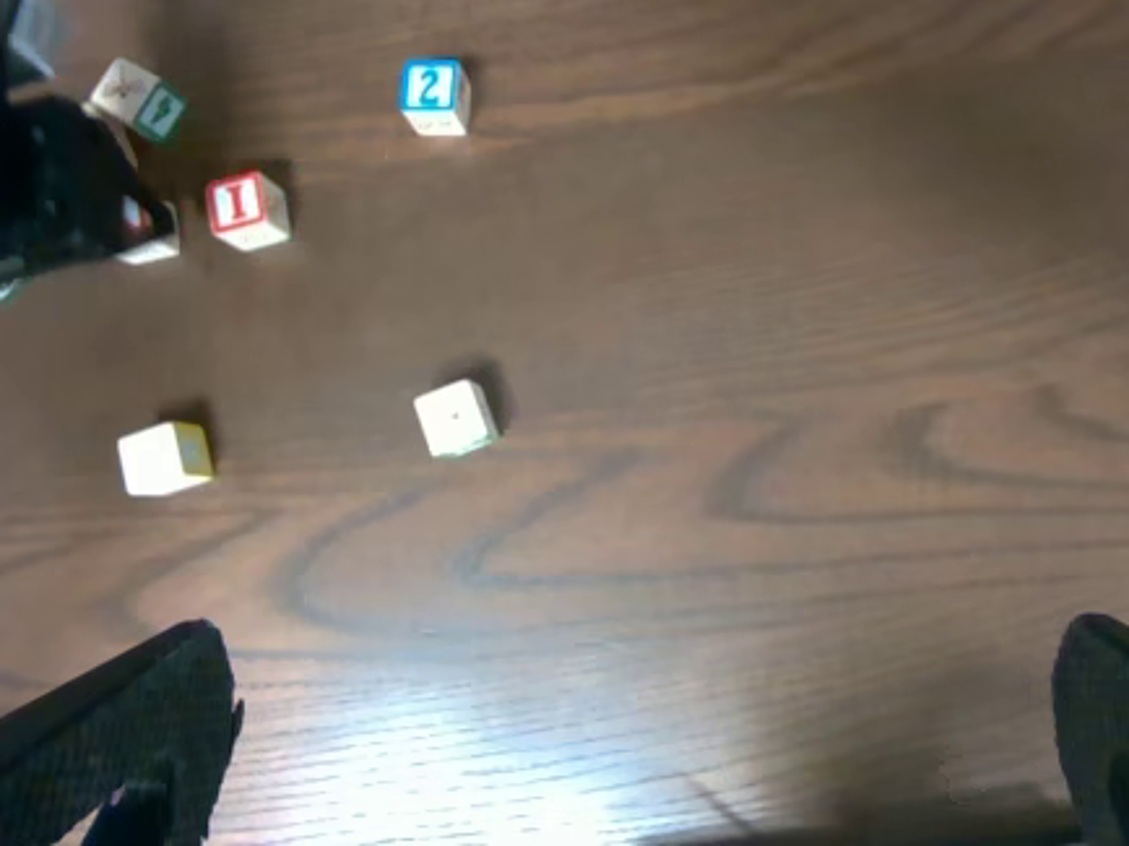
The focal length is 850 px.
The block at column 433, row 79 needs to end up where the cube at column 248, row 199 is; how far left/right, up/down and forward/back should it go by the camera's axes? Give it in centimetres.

left: 9.7, down: 6.4, back: 0.3

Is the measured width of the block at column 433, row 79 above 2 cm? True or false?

True.

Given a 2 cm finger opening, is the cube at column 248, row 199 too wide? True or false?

True.

